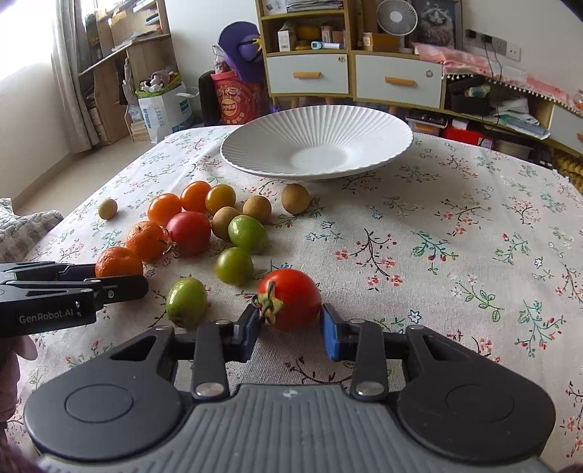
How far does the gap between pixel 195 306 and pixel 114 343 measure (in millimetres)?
76

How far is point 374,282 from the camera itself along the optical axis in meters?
0.177

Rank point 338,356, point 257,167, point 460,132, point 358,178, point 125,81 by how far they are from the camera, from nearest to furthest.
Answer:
1. point 338,356
2. point 257,167
3. point 358,178
4. point 460,132
5. point 125,81

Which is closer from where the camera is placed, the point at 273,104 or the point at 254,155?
the point at 254,155

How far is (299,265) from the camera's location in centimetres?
19.4

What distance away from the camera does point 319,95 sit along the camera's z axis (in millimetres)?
1035

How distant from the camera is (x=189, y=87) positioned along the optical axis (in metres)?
1.394

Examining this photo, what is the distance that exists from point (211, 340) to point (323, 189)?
0.672 ft

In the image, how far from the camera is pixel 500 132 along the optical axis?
801mm

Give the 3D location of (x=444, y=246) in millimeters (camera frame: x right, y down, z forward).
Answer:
(124, -1, 191)

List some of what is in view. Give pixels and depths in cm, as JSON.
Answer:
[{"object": "wide white ribbed plate", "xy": [255, 131], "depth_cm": 31.9}, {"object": "small red tomato", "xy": [291, 297], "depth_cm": 12.8}]

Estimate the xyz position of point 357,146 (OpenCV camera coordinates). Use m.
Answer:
(0.080, -0.117, 0.292)

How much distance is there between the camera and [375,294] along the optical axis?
6.67 inches

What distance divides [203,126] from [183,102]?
0.202 metres

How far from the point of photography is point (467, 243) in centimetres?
19.0

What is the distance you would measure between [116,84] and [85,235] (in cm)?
208.8

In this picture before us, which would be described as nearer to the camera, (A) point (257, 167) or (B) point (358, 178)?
(A) point (257, 167)

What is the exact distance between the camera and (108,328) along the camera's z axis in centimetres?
16.9
